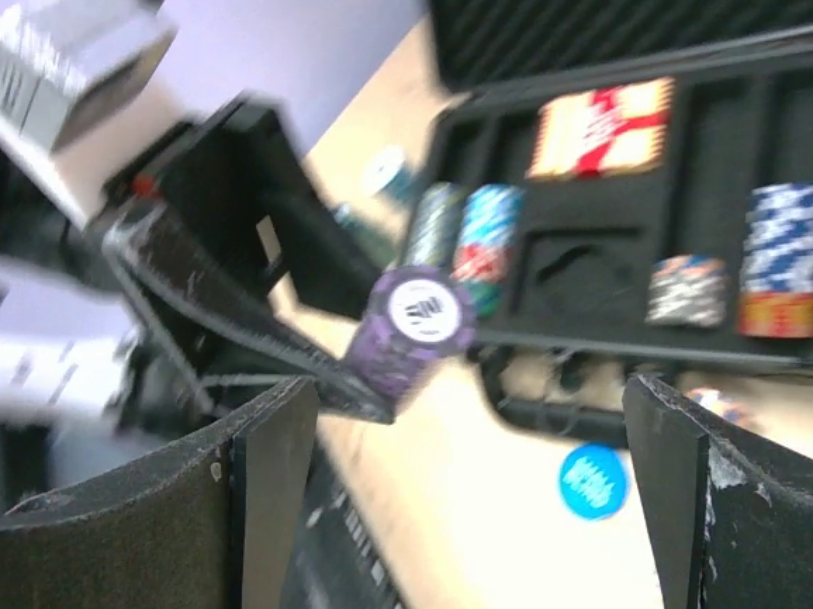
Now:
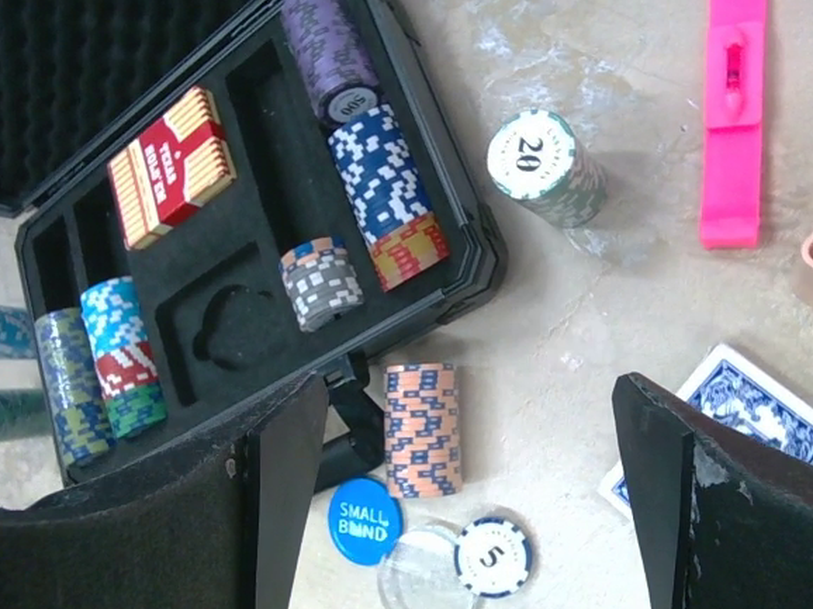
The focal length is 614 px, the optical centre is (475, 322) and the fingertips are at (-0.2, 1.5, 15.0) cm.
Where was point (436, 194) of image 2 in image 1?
out of view
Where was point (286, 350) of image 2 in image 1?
[618, 325]
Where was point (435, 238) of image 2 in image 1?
out of view
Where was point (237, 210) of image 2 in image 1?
[637, 196]
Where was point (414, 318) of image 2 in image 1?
[751, 365]
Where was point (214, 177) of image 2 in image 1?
[637, 161]
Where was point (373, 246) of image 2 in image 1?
[751, 294]
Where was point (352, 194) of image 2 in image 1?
[754, 244]
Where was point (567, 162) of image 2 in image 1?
out of view
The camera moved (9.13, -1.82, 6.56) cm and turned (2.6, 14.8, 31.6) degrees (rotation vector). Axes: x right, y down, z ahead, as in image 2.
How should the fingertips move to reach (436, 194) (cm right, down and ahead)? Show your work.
Match in image 1: out of view, so can't triangulate
Depth by eye ≈ 30.1 cm
Right of the camera = (x - centre x) × depth / focal length = (436 - 475) × 30.1 / 614 = -1.9 cm
Down from the camera = (y - centre y) × depth / focal length = (194 - 322) × 30.1 / 614 = -6.3 cm
From the fingertips = (right, down, depth) - fingertips = (-1.9, -6.3, 30.1) - (-0.2, 1.5, 15.0) = (-1.7, -7.8, 15.1) cm
Between the fingers? no
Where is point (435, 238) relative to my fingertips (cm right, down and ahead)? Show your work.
Match in image 1: out of view, so can't triangulate
Depth by eye ≈ 29.3 cm
Right of the camera = (x - centre x) × depth / focal length = (435 - 475) × 29.3 / 614 = -1.9 cm
Down from the camera = (y - centre y) × depth / focal length = (238 - 322) × 29.3 / 614 = -4.0 cm
From the fingertips = (right, down, depth) - fingertips = (-1.9, -4.0, 29.3) - (-0.2, 1.5, 15.0) = (-1.7, -5.5, 14.3) cm
Between the fingers? no
